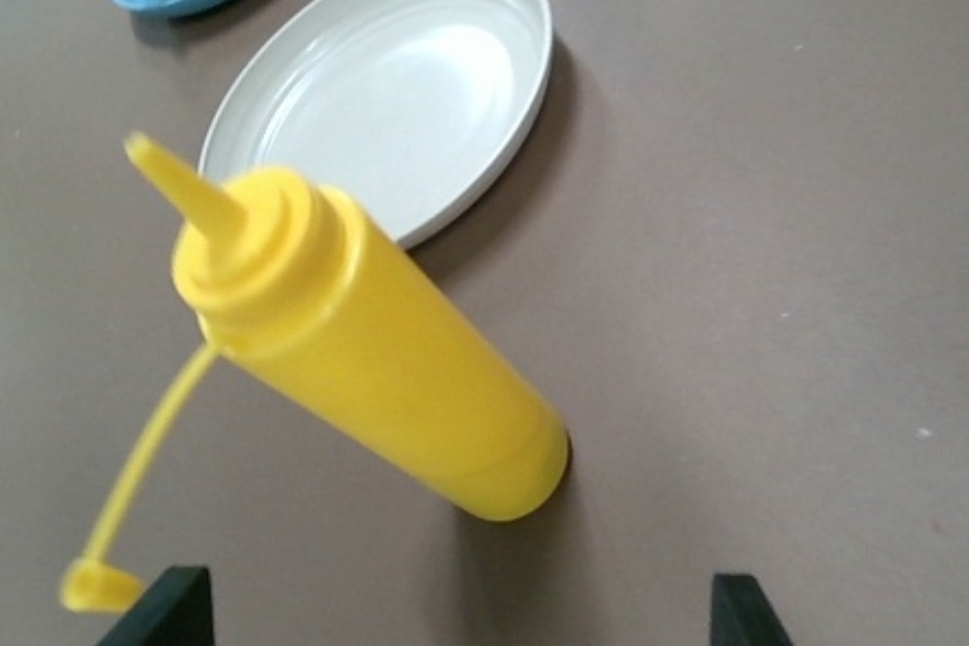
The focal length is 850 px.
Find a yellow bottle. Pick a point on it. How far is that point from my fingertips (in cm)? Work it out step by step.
Where the fingertips would meet: at (470, 592), depth ≈ 16.4 cm
Yellow bottle: at (304, 295), depth ≈ 18.4 cm
Ahead = object depth - fingertip depth = 18.4 - 16.4 = 2.0 cm
Right of the fingertips ≈ -3.7 cm
Down from the fingertips ≈ -5.7 cm
Total distance = √(ahead² + right² + down²) = √(2.0² + (-3.7)² + (-5.7)²) = 7.1 cm
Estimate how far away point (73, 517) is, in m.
0.39
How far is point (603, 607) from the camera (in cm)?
26.7
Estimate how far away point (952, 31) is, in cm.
32.1
